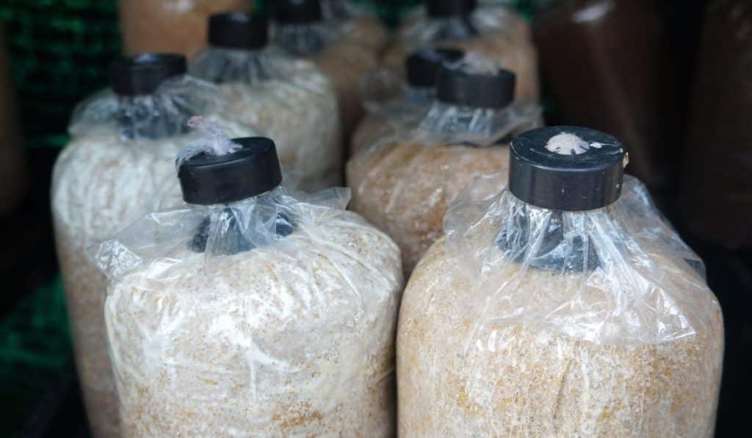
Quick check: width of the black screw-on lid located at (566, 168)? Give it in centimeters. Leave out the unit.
3.6
